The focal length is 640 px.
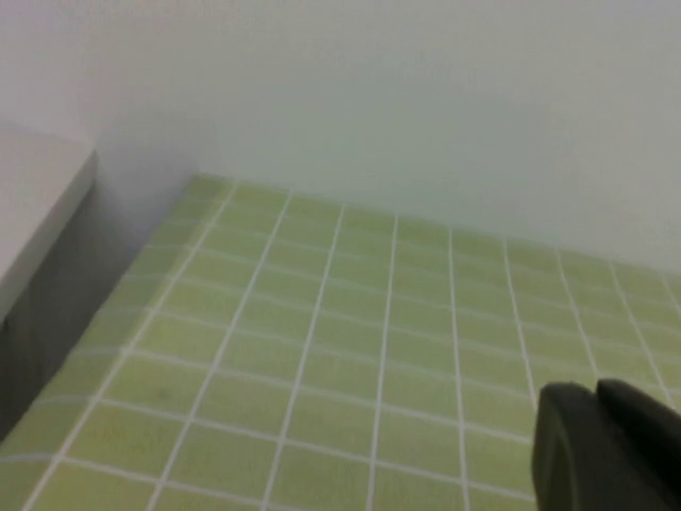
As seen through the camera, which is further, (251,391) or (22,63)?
(22,63)

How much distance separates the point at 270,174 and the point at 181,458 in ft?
0.92

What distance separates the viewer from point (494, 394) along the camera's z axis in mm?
379

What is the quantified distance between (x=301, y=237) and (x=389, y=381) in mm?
150

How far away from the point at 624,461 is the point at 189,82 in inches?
18.18

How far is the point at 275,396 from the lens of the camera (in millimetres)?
344

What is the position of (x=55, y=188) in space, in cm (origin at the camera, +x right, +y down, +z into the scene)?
(-20.0, -5.8, 46.4)

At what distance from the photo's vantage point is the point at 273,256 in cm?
45.2

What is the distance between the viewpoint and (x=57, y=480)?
28.1cm

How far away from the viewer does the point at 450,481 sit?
0.32 m

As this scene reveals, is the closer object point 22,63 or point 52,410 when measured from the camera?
point 52,410

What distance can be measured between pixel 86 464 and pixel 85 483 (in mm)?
10

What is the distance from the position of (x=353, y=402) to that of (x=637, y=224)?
31.2 cm

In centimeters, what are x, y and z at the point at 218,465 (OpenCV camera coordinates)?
(-5.5, 9.1, 30.2)

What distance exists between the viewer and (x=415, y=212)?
537 mm

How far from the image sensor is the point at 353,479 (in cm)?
31.1

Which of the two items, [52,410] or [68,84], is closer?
[52,410]

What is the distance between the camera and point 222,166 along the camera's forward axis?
1.731 ft

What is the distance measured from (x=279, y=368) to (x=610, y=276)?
0.30 m

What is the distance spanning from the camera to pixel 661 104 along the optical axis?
0.47 metres

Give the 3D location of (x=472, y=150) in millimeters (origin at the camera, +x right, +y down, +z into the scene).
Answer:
(105, -92, 500)
